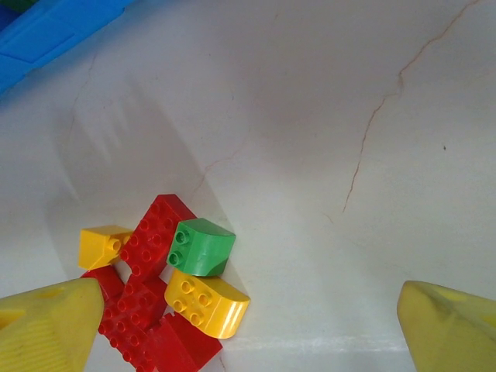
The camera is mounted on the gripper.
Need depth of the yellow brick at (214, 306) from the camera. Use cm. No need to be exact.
21 cm
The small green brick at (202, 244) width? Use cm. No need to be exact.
4 cm
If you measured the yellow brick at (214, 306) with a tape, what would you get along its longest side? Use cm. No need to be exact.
6 cm
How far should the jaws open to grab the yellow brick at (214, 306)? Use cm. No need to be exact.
4 cm
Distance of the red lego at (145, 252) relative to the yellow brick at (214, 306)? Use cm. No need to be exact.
7 cm
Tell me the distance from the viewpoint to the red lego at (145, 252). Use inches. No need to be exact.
9 in
